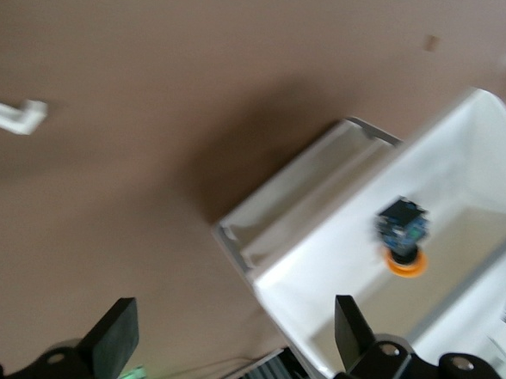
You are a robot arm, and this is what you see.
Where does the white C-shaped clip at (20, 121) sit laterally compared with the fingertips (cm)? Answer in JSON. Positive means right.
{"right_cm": -19.4}

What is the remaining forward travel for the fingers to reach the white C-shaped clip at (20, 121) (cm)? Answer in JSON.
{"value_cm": 12.6}

